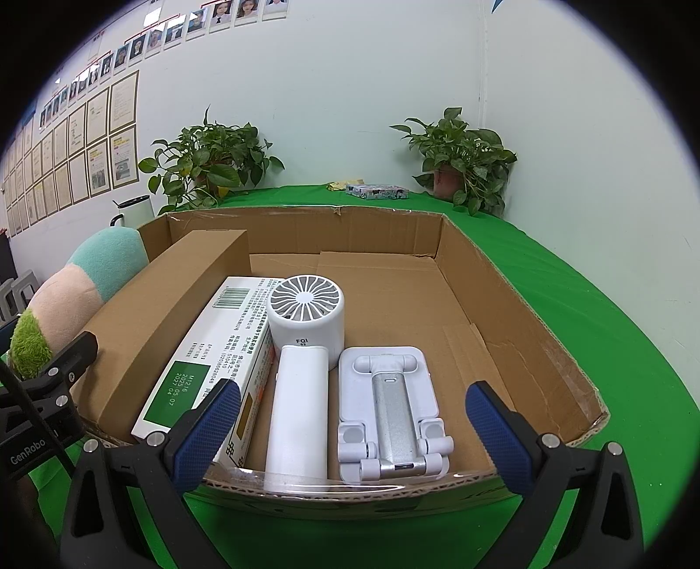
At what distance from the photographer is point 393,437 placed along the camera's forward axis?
14.1 centimetres

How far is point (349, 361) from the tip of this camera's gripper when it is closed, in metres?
0.070

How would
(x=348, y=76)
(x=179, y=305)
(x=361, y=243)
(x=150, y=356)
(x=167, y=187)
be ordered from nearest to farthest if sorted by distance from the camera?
(x=150, y=356) < (x=179, y=305) < (x=361, y=243) < (x=167, y=187) < (x=348, y=76)

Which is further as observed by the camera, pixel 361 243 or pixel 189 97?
pixel 189 97

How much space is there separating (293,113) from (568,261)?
4.076 feet

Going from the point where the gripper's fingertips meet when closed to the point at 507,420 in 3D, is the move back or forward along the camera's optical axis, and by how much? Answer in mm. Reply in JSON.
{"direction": "back", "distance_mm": 57}

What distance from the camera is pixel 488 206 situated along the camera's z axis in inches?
35.98

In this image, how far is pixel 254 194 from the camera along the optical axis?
1013 mm

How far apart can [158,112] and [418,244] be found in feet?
5.321

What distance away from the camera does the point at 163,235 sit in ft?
1.260

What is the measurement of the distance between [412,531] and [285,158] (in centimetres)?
135.9

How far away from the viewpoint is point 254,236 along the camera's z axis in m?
0.418

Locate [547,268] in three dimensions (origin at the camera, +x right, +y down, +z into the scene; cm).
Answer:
(44.8, -8.0, 50.3)

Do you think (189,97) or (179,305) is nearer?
(179,305)

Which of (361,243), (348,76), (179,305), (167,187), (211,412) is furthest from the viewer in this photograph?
(348,76)

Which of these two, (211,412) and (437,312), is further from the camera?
(437,312)

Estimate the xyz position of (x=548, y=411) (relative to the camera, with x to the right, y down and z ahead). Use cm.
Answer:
(13.7, 7.6, 14.2)

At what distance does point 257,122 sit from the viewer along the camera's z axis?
103.1 centimetres

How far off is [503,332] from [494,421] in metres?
0.165

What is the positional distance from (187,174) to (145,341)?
3.037 ft

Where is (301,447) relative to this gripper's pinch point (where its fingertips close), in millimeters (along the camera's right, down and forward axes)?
(-28, 41, 1)

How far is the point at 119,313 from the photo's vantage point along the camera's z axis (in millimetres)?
156

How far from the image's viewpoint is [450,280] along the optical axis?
355 millimetres

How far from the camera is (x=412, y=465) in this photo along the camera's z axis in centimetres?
12.6

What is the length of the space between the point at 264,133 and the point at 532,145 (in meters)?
1.140

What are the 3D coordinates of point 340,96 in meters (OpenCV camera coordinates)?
(-0.055, -0.937, 0.974)

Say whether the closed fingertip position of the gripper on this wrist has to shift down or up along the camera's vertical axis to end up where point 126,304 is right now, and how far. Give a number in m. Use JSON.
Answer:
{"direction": "up", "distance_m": 0.035}
